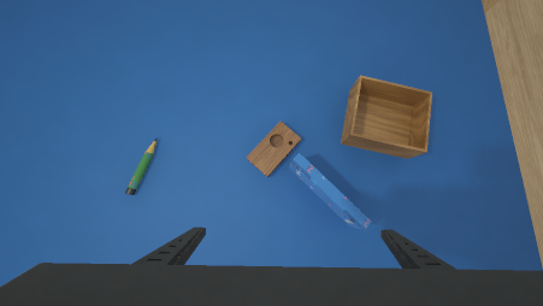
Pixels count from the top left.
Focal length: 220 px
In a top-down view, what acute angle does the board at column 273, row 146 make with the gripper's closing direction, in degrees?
50 degrees
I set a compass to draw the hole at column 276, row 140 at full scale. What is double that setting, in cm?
2.5 cm
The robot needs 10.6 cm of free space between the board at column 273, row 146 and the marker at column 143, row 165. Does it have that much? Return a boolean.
true
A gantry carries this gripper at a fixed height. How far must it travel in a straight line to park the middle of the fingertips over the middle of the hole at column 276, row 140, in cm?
12.4 cm
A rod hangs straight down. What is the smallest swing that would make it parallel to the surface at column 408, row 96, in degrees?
0 degrees
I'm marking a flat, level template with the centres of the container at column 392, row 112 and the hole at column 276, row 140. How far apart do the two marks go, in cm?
20.2 cm
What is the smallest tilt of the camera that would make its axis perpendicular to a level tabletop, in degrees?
13 degrees
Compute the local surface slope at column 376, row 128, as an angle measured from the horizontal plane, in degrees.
0 degrees
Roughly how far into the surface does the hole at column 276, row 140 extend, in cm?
1.2 cm
